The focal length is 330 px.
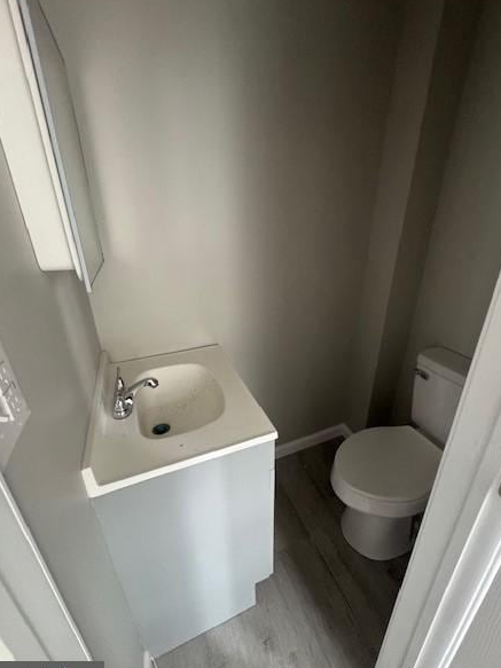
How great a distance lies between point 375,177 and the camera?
1.49 meters

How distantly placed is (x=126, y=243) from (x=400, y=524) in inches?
64.0

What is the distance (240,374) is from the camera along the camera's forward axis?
1689mm

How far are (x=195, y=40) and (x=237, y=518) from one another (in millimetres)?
1548

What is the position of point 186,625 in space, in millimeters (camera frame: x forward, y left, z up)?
(1229, 233, -1063)

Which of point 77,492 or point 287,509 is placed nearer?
point 77,492

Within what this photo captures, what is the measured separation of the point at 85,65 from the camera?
39.2 inches

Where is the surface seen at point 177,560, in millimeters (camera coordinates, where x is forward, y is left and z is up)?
(1077, 234, -726)

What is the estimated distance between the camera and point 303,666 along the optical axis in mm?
1182

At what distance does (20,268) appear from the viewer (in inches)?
24.8

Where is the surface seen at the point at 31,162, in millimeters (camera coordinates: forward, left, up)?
(658, 423, 333)

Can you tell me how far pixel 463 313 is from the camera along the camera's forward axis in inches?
55.1

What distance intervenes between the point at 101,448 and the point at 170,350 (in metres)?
0.58

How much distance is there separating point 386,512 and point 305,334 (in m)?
0.86

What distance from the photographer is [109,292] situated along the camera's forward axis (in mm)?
1302

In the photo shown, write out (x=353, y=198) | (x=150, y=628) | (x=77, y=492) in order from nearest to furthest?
(x=77, y=492) → (x=150, y=628) → (x=353, y=198)

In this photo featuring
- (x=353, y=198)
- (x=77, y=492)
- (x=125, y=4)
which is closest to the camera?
(x=77, y=492)

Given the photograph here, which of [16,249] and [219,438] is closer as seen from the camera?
[16,249]

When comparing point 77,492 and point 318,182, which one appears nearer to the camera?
point 77,492

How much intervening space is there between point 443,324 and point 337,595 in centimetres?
125

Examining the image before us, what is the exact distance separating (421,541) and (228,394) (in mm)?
705

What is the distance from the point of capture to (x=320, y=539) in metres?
1.58

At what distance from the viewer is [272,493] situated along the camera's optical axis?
1.13 metres
